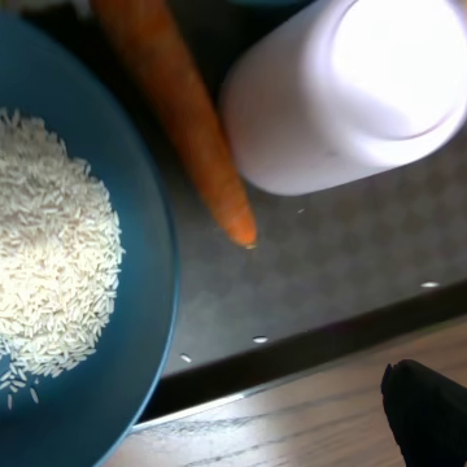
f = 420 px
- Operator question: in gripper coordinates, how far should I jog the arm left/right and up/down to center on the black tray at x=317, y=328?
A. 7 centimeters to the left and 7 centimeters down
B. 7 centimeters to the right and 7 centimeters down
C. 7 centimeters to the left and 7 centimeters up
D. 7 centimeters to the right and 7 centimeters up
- B.
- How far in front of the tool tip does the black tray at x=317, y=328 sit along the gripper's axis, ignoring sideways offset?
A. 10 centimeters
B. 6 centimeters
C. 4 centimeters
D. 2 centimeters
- A.
